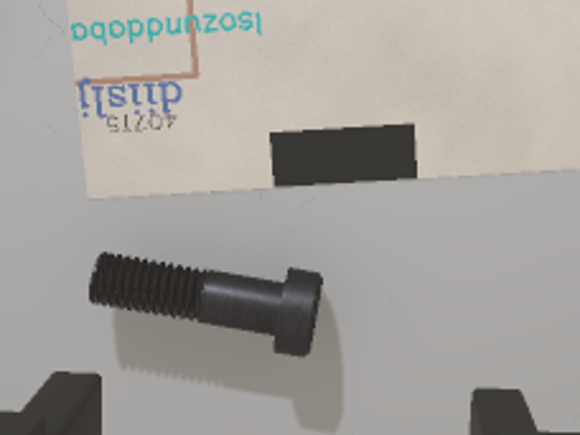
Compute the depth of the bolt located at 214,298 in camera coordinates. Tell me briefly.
It's about 25.7 cm away.
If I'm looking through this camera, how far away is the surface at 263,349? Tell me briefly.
Roughly 28.1 cm from the viewpoint.
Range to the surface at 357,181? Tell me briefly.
It's roughly 26.5 cm from the lens.
